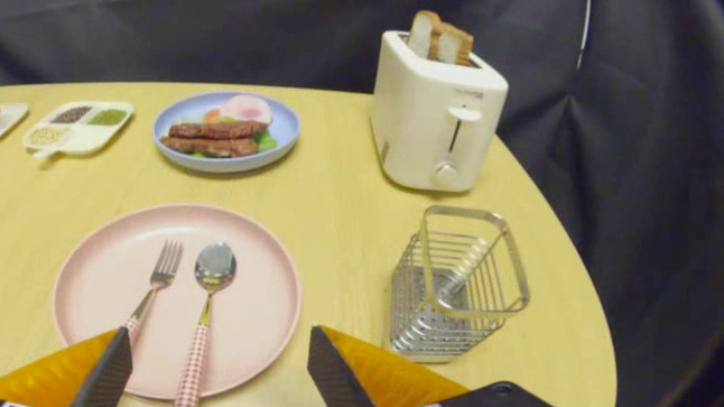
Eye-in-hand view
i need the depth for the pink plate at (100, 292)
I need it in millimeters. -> 225 millimeters, roughly.
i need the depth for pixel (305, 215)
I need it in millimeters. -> 373 millimeters, roughly.
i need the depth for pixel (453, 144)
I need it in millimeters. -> 392 millimeters, roughly.
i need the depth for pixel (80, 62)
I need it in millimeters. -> 573 millimeters, roughly.
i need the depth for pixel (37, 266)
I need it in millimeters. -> 224 millimeters, roughly.
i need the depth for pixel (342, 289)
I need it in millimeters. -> 304 millimeters, roughly.
